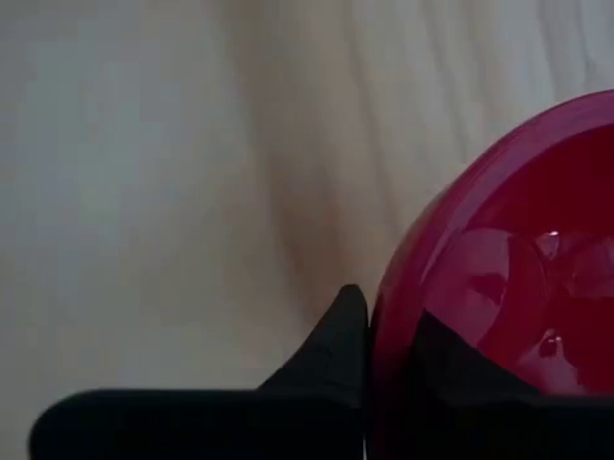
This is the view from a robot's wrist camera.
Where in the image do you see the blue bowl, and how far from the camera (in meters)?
I don't see any blue bowl in this image.
Work out how far the magenta pink bowl seen at <580, 243> is from the camera's viewpoint. Answer in a sentence.
The magenta pink bowl seen at <580, 243> sits 0.114 meters from the camera.
What's the z-distance of the surface at <479, 242> from the camera? Answer in a sentence.
The camera sees the surface at <479, 242> at a depth of 0.109 meters.
